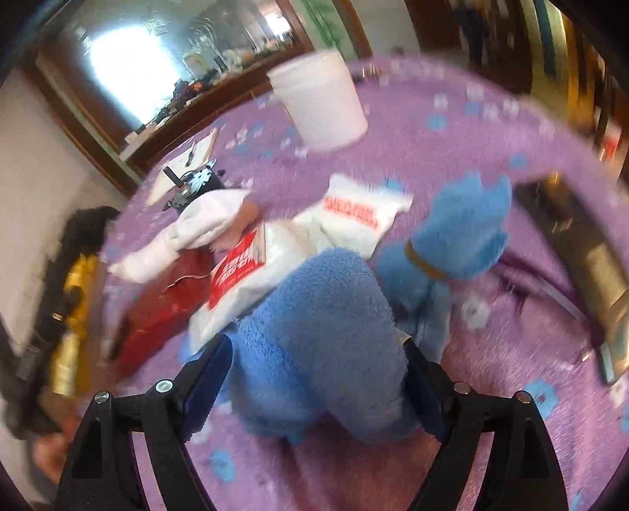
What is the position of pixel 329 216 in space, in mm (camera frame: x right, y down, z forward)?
(15, -42, 184)

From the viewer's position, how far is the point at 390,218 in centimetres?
16.1

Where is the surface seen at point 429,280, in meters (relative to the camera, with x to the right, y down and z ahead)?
(0.056, 0.004, 0.103)

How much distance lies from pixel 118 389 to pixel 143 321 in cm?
12.3

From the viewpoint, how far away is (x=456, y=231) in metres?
0.086

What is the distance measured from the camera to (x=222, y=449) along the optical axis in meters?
0.119

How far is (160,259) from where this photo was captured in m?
0.210

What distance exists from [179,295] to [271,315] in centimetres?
11.7

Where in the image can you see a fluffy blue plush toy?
(326, 334)

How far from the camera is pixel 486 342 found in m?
0.100

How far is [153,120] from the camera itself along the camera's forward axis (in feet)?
3.429

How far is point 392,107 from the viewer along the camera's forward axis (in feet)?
0.845

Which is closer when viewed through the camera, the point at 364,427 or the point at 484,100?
the point at 364,427

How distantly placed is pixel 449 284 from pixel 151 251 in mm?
257

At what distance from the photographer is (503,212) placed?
0.074m

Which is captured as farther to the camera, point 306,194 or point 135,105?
point 135,105

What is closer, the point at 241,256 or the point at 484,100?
the point at 241,256

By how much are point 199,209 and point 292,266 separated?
0.114 m
